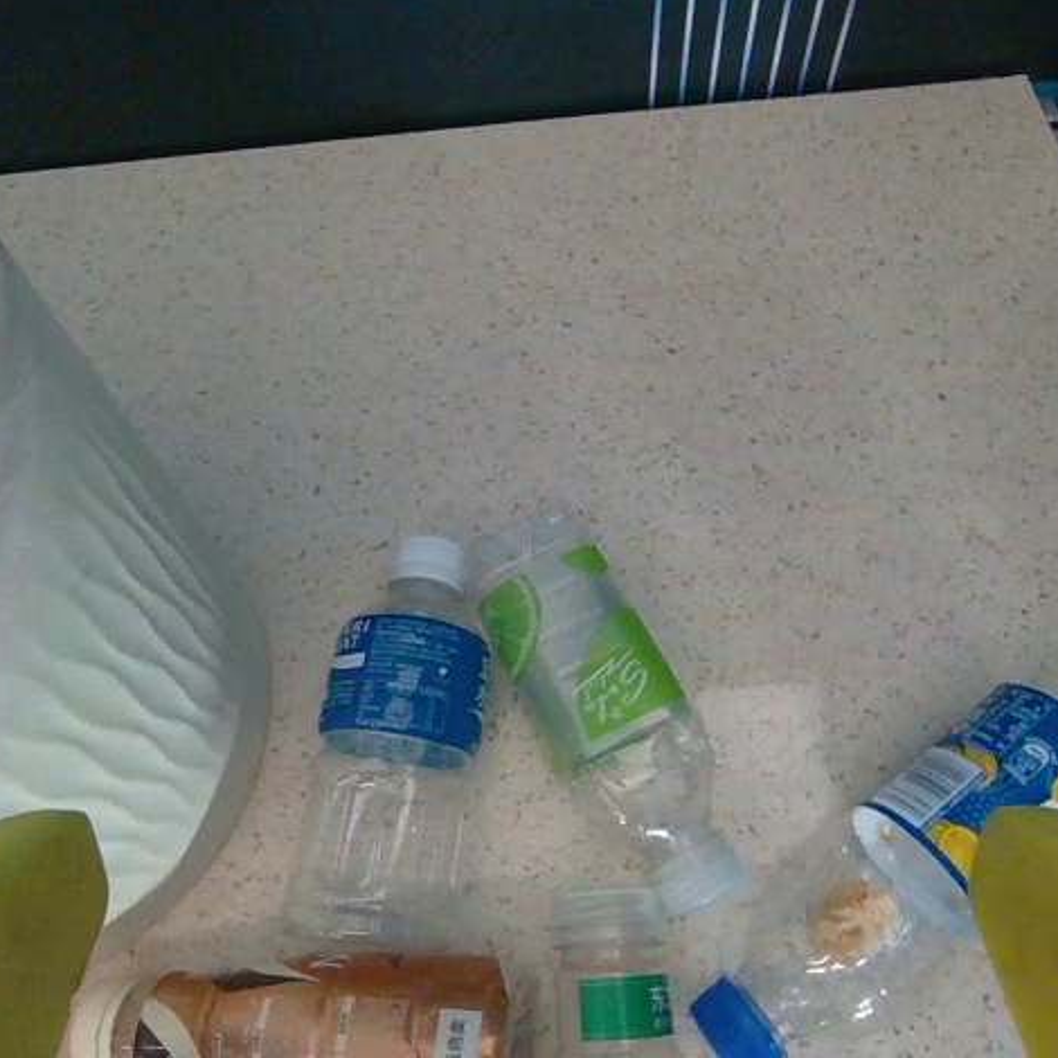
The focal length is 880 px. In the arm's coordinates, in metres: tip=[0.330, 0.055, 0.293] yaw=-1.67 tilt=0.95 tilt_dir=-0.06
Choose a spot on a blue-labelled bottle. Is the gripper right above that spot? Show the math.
Blue-labelled bottle: pixel (374, 879)
Spot straight below the gripper: (573, 949)
Offset right in the image ≈ -0.066 m
Offset up in the image ≈ 0.022 m
Image right, in the arm's axes = (cos(yaw), sin(yaw)) = (cos(-1.67), sin(-1.67)) = (-0.099, -0.995)
Image up, in the arm's axes = (-sin(yaw), cos(yaw)) = (0.995, -0.099)
Move = offset right * image right + offset up * image up = -0.066 * (-0.099, -0.995) + 0.022 * (0.995, -0.099) = (0.028, 0.063) m
Goal = tip + move = (0.330, 0.055) + (0.028, 0.063) = (0.358, 0.118) m
Distance to move = sqrt(0.028^2 + 0.063^2) = 0.069 m
Lined up (within 0.02 m)? 0.069 >= 0.02, so no
